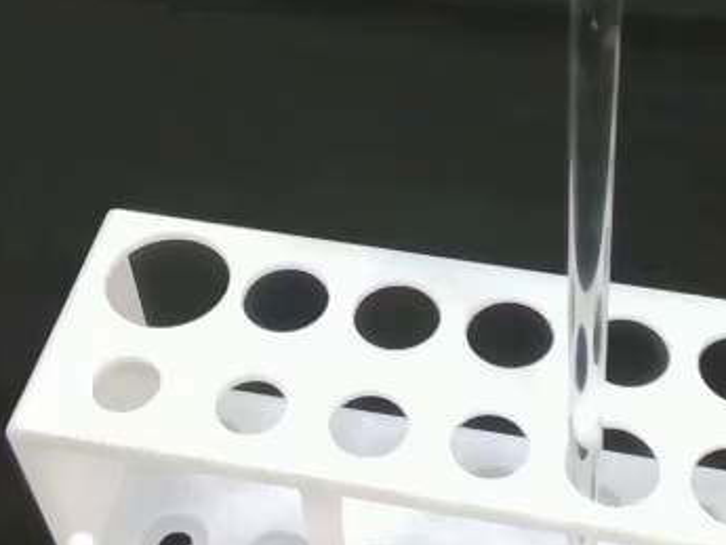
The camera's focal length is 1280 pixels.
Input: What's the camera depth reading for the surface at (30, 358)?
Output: The surface at (30, 358) has a depth from the camera of 42.3cm.
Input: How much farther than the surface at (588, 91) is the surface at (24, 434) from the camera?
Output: The depth gap between the surface at (588, 91) and the farther surface at (24, 434) is 9.0cm.
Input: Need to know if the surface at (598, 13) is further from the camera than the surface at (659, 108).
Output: no
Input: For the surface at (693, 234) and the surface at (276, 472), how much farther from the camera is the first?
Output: The depth of the surface at (693, 234) exceeds that of the surface at (276, 472) by 15.7cm.
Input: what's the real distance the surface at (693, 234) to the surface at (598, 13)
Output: The surface at (598, 13) lies at a distance from the surface at (693, 234) of about 26.4cm.
